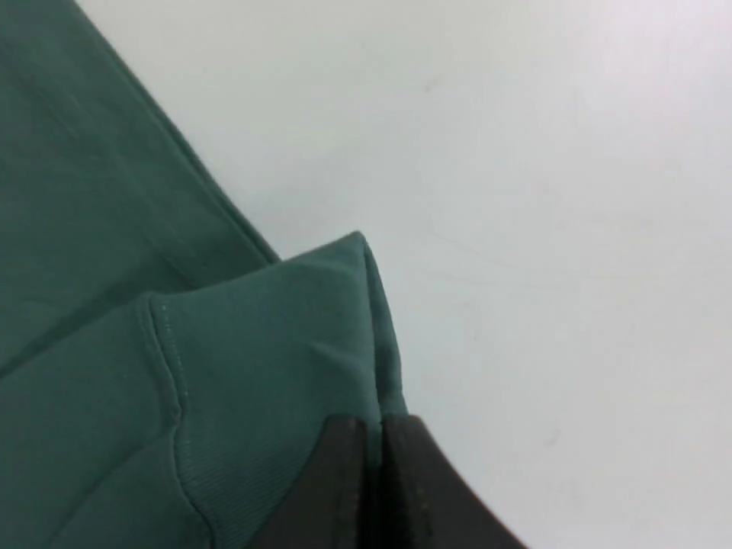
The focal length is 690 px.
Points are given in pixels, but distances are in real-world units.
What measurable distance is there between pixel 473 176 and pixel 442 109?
0.019 metres

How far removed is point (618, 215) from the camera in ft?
0.595

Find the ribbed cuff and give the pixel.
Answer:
(274, 358)

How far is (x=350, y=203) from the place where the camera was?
0.183 meters

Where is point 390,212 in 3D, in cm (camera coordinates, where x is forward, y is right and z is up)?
(18.3, 0.6, 1.6)

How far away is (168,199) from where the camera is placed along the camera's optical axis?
180 millimetres

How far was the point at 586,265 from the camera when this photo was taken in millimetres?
184

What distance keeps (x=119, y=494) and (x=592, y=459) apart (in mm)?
127

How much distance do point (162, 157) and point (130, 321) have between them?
0.044 metres

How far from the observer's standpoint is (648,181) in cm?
18.0

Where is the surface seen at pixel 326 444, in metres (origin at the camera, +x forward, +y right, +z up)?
(0.102, -0.006, -0.025)

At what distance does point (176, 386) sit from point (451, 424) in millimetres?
75

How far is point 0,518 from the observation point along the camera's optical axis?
18.5cm

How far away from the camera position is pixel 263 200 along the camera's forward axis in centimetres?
18.4

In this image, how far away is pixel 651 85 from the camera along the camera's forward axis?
176mm
